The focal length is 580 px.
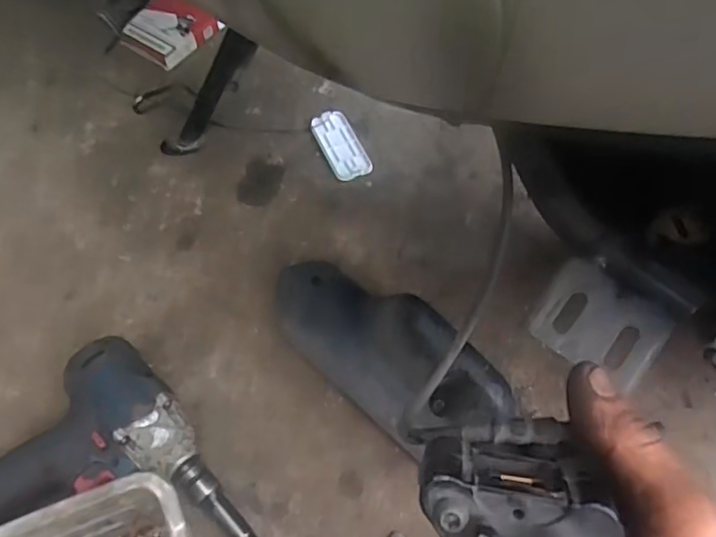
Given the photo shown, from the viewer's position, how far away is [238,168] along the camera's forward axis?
635 mm

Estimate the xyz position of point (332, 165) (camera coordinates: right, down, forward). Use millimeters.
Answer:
(-28, -113, 635)

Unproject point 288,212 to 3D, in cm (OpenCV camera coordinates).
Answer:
(-7.4, -5.9, 60.9)

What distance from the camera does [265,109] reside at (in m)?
0.68

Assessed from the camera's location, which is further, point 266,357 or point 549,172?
point 266,357

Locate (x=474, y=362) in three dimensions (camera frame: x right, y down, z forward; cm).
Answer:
(8.3, 6.7, 41.4)

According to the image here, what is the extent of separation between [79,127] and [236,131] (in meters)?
0.18

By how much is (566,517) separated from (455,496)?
3.9 centimetres

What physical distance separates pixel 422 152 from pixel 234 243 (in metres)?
0.23

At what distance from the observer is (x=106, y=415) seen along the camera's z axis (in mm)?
452

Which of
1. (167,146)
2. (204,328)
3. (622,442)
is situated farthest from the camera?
(167,146)

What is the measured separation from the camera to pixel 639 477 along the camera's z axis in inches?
7.85

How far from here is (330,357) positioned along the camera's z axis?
0.50 metres

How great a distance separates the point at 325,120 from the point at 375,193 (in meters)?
0.11

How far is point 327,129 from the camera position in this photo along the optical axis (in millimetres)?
656

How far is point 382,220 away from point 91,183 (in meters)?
0.32

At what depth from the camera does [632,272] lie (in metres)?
0.37

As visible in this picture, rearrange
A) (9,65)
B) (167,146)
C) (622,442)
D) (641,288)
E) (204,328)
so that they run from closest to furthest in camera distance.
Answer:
(622,442)
(641,288)
(204,328)
(167,146)
(9,65)

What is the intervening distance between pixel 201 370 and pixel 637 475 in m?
0.40

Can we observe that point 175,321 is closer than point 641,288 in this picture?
No

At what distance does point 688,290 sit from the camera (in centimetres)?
35.8

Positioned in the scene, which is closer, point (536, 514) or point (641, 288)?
point (536, 514)

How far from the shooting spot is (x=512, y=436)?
0.24m
